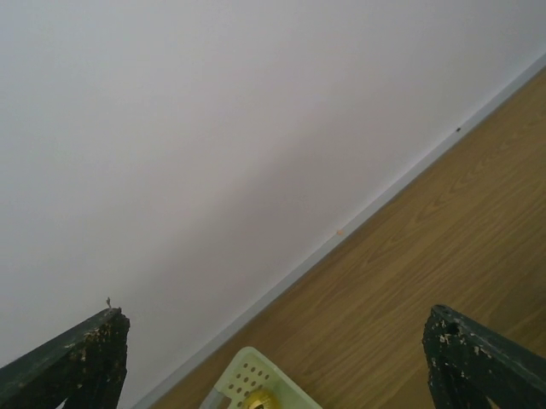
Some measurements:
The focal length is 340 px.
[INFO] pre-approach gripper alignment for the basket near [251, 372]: 2.6 centimeters left and 29.1 centimeters down
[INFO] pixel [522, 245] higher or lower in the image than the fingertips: higher
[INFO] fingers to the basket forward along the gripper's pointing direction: 21.4 centimeters
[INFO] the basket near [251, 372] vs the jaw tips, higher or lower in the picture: lower
